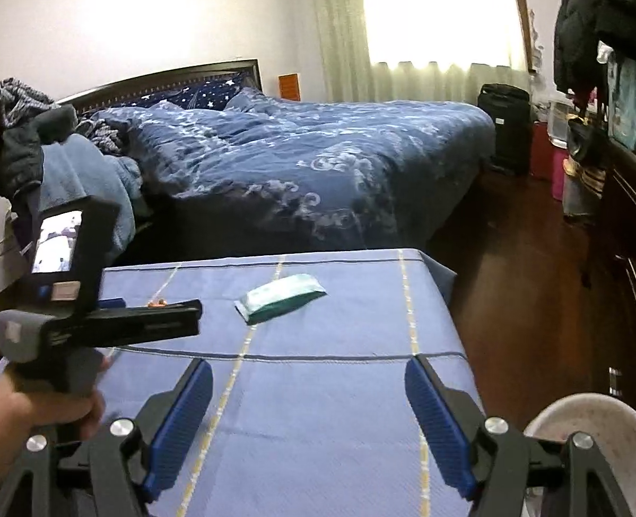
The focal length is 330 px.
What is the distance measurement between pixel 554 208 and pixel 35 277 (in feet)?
7.911

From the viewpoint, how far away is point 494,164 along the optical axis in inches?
91.61

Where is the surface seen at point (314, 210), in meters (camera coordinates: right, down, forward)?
(-0.005, -0.082, 0.551)

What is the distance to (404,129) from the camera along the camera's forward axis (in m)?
0.789

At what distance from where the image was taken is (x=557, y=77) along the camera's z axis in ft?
3.536

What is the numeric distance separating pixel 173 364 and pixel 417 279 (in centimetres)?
28.2

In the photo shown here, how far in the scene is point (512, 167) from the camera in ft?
7.379

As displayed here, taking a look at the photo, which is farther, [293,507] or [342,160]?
[342,160]

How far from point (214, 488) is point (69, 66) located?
2.502 meters

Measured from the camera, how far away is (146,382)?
261mm

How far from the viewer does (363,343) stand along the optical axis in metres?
0.290

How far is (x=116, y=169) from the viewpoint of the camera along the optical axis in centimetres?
74.8

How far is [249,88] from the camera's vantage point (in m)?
2.427

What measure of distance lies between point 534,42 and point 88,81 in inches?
136.58

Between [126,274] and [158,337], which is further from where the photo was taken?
[126,274]

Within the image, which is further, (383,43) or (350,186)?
(383,43)

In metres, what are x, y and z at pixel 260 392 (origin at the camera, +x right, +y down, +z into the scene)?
(-0.047, 0.110, 0.249)
